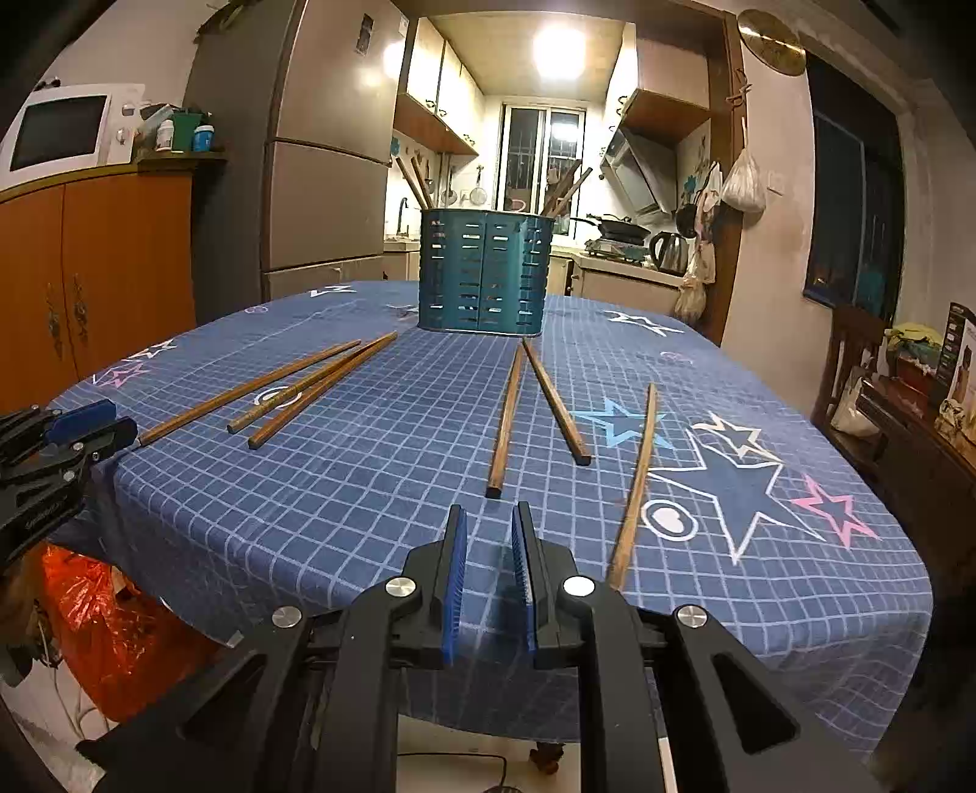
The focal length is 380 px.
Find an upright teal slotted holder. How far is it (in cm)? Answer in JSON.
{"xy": [484, 271], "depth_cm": 38.8}
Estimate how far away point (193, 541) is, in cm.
12.0
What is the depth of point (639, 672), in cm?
4.9
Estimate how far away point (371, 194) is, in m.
1.072
